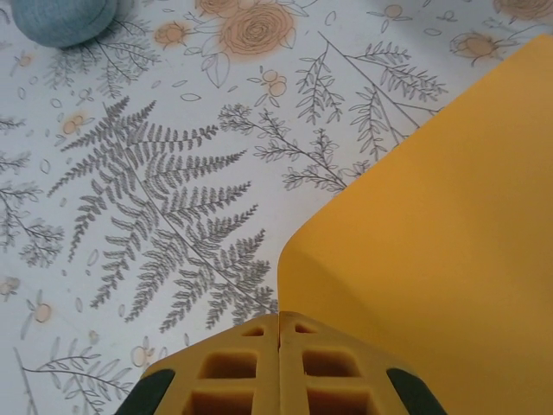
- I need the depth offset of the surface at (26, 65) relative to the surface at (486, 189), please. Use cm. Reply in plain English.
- Along the optical axis, the surface at (26, 65) is offset behind the surface at (486, 189) by 9.9 centimetres.
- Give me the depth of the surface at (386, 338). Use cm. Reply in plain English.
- From the viewpoint of this photo, the surface at (386, 338) is 12.0 centimetres away.
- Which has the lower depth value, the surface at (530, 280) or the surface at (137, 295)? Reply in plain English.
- Looking at the surface at (530, 280) and the surface at (137, 295), what sits nearer the lens is the surface at (530, 280).
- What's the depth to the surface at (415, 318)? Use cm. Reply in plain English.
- The photo places the surface at (415, 318) at a depth of 12.1 centimetres.
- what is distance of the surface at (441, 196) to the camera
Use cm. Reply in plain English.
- Seen from the camera, the surface at (441, 196) lies at a depth of 13.7 centimetres.
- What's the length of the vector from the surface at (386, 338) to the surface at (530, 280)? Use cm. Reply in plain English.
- The straight-line distance between the surface at (386, 338) and the surface at (530, 280) is 5.4 centimetres.
